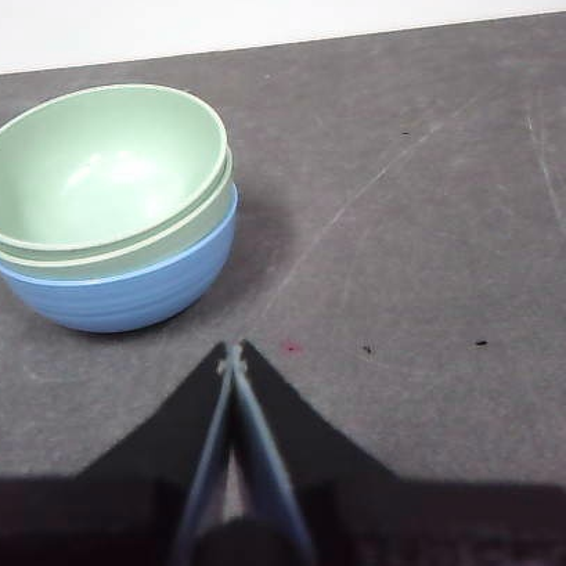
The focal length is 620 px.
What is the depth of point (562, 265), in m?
0.34
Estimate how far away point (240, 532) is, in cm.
7.8
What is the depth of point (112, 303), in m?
0.29
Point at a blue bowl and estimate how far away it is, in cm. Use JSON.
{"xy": [141, 298], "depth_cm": 29.6}
